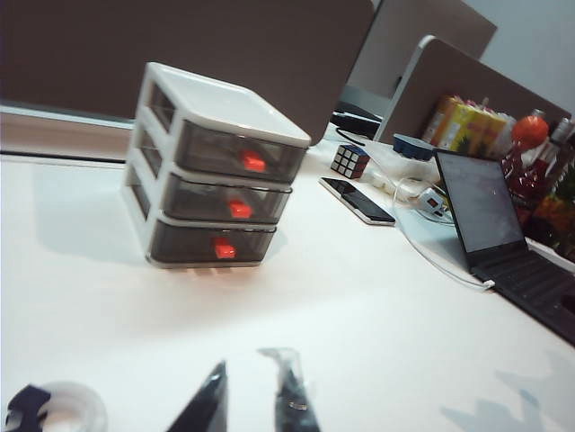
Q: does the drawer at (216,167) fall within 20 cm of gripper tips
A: No
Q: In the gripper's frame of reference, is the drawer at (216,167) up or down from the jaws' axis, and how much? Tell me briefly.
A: Move 6.6 cm down.
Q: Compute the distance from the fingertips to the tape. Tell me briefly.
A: roughly 22.0 cm
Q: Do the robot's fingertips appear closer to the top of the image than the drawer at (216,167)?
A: No.
